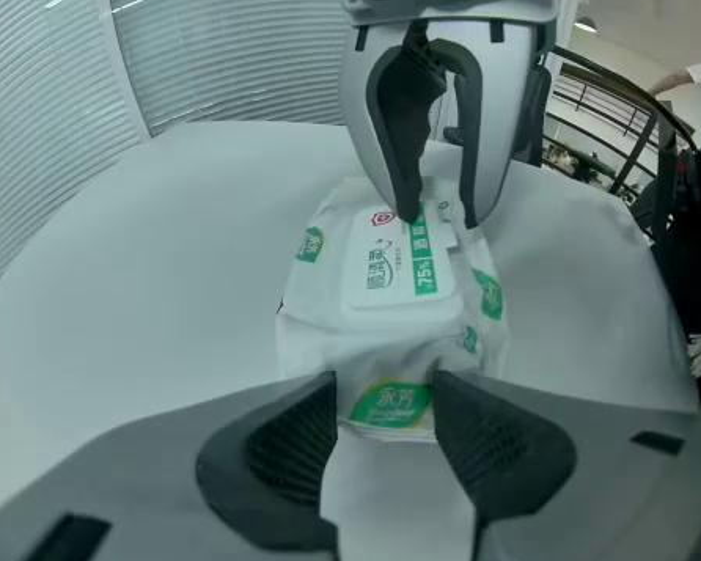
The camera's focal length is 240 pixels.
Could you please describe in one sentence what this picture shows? Two grippers, one at the top and one at the bottom, are at a white and green pack of wipes on a white table, with slatted blinds in the background.
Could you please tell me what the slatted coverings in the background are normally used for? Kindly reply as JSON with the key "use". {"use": "covering windows to block light and give privacy"}
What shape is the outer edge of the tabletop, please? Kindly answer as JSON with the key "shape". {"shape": "curved"}
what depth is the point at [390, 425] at 4.2 inches
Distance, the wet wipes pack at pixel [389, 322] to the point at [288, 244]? 4.4 inches
